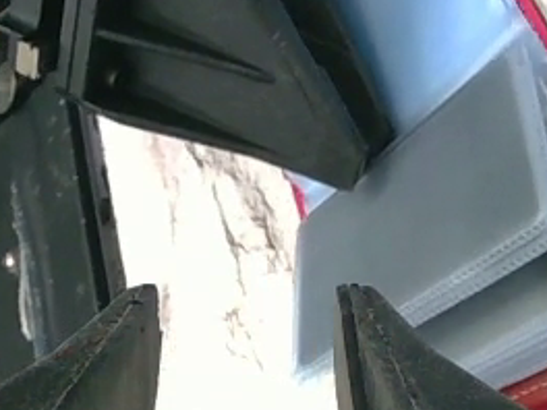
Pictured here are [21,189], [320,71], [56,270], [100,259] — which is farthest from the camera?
[21,189]

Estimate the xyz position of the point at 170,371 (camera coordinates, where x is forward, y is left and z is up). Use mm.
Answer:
(333, 42, -68)

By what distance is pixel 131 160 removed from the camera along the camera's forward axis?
37.0cm

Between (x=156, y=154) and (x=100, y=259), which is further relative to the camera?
(x=100, y=259)

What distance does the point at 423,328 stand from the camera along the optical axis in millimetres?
210

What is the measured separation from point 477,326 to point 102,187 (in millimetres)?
254

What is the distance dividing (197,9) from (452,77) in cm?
7.1

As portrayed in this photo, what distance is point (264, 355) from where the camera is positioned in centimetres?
28.8

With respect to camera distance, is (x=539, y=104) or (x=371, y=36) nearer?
(x=539, y=104)

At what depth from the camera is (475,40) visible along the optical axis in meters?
0.217

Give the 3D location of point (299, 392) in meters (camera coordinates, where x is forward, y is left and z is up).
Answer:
(0.272, -0.009, -0.063)

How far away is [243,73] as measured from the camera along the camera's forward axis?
0.216m

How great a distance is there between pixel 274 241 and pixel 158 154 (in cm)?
8.7

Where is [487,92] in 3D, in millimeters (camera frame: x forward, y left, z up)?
(202, -54, 28)

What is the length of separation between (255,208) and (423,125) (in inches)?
3.61

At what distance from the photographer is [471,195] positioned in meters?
0.192

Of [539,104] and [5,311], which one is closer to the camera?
[539,104]

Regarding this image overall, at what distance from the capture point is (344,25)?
0.237 metres

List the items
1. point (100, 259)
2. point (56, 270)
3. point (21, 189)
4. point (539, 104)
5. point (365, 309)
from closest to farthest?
point (365, 309) < point (539, 104) < point (100, 259) < point (56, 270) < point (21, 189)

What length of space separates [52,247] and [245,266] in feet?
0.541

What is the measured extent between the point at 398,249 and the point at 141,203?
176 mm

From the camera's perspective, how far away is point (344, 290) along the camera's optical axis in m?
0.142

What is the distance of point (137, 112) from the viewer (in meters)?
0.227
